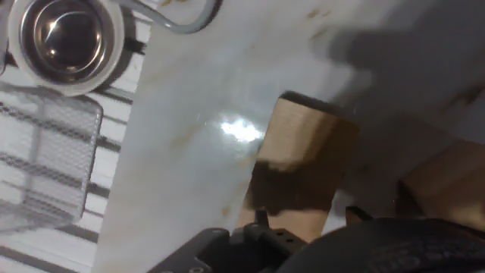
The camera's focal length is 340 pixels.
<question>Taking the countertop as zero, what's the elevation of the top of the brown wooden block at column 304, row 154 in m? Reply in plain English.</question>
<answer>It reaches 0.058 meters.</answer>
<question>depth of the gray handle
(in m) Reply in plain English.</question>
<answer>Maybe 0.293 meters.</answer>
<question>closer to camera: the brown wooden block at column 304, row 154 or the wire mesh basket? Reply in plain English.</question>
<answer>It looks like the brown wooden block is nearer.</answer>
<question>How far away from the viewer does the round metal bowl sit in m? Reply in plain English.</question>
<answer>Looks like 0.299 meters.</answer>
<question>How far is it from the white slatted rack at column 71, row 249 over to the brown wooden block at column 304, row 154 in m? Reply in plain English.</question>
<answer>That's roughly 0.246 meters.</answer>
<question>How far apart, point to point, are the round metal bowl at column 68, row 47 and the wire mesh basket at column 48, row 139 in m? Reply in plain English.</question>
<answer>That's roughly 0.087 meters.</answer>
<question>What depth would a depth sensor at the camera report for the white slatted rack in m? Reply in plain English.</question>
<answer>0.329 meters or so.</answer>
